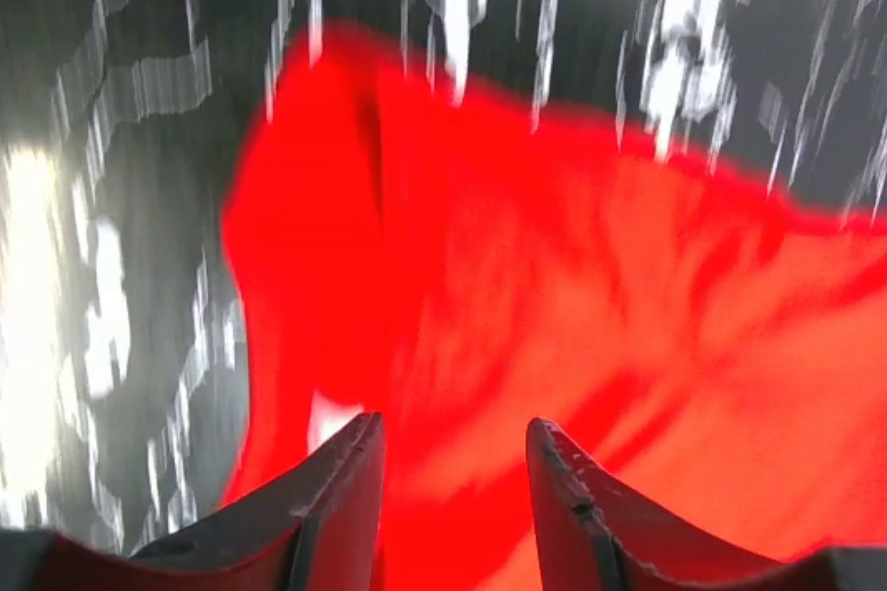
measured fingertip distance to the red cloth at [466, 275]	13.1 cm
